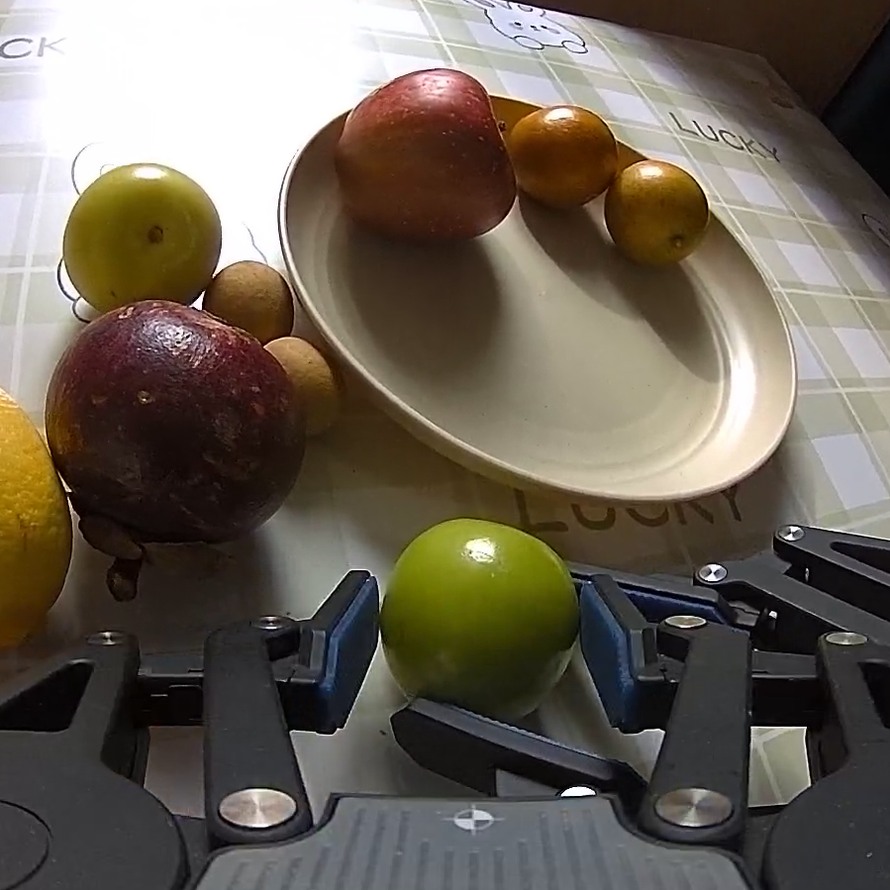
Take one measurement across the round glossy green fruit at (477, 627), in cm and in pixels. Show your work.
Actual size ≈ 3.9 cm
Opposite edges: (459, 707), (502, 525)
Apparent size = sqrt((502 - 459)^2 + (707 - 525)^2) = 187 px
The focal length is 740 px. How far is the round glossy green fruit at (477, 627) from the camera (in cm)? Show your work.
Depth = focal length * actual size / apparent size = 740 * 3.9 / 187 = 15.4 cm
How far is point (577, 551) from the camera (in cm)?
21.7
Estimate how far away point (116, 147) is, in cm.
24.8
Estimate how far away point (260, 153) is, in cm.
27.2
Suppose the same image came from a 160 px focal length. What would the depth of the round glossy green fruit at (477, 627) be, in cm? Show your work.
Depth = focal length * actual size / apparent size = 160 * 3.9 / 187 = 3.3 cm
